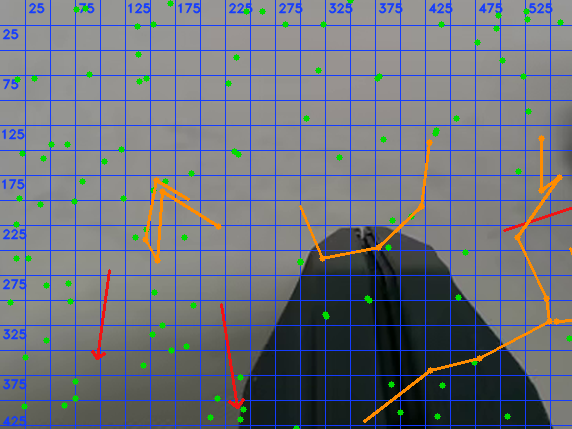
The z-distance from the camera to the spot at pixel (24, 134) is 16.2 cm.
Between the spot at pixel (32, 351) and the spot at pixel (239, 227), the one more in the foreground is the spot at pixel (32, 351).
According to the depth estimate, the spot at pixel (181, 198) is 14.8 cm from the camera.
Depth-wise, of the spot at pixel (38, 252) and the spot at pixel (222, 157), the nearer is the spot at pixel (38, 252).
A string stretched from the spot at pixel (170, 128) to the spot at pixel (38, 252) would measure 5.3 cm.
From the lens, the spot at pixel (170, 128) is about 16.9 cm away.
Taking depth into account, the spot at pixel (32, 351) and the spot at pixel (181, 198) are 4.9 cm apart.
